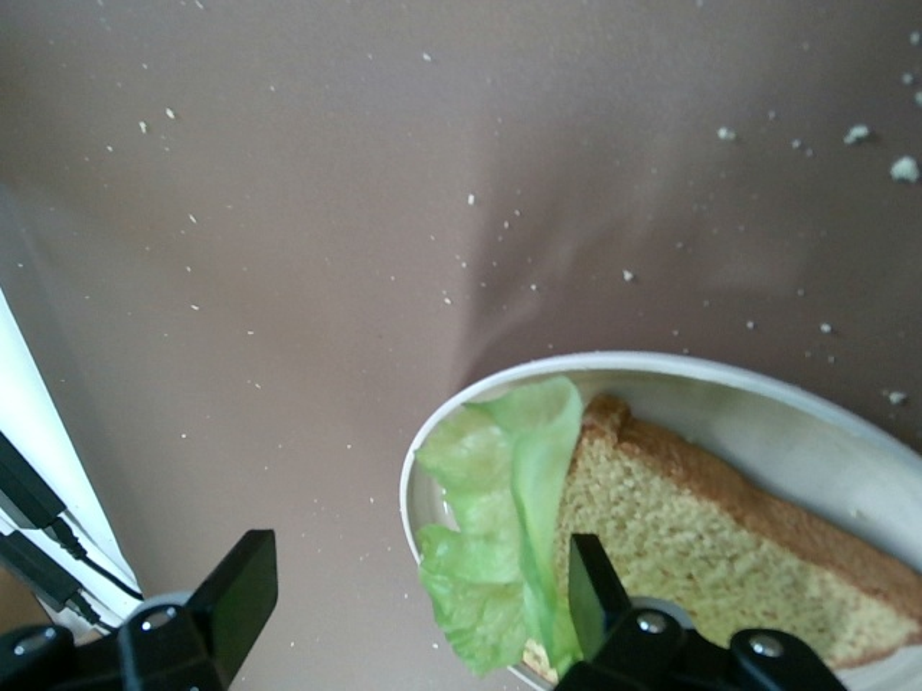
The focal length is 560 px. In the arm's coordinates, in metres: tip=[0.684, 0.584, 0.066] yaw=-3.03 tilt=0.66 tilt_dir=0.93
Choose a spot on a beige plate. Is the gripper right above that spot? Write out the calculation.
Beige plate: at (749, 411)
Where the gripper would land: (463, 497)
Error right in the image: about 0.074 m
Error up in the image: about 0.040 m
Image right, in the arm's axes = (cos(yaw), sin(yaw)) = (cos(-3.03), sin(-3.03)) = (-0.994, -0.111)
Image up, in the arm's axes = (-sin(yaw), cos(yaw)) = (0.111, -0.994)
Move = error right * image right + error up * image up = 0.074 * (-0.994, -0.111) + 0.040 * (0.111, -0.994) = (-0.069, -0.048) m
Goal = tip + move = (0.684, 0.584) + (-0.069, -0.048) = (0.615, 0.536) m
Distance to move = sqrt((-0.069)^2 + (-0.048)^2) = 0.084 m
Lined up (within 0.02 m)? 0.084 >= 0.02, so no
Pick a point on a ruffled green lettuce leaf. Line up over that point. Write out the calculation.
Ruffled green lettuce leaf: at (497, 547)
Where the gripper would land: (463, 497)
Error right in the image: about 0.015 m
Error up in the image: about -0.013 m
Image right, in the arm's axes = (cos(yaw), sin(yaw)) = (cos(-3.03), sin(-3.03)) = (-0.994, -0.111)
Image up, in the arm's axes = (-sin(yaw), cos(yaw)) = (0.111, -0.994)
Move = error right * image right + error up * image up = 0.015 * (-0.994, -0.111) + (-0.013) * (0.111, -0.994) = (-0.016, 0.011) m
Goal = tip + move = (0.684, 0.584) + (-0.016, 0.011) = (0.668, 0.595) m
Distance to move = sqrt((-0.016)^2 + 0.011^2) = 0.019 m
Lined up before the move (within 0.02 m)? 0.019 < 0.02, so yes
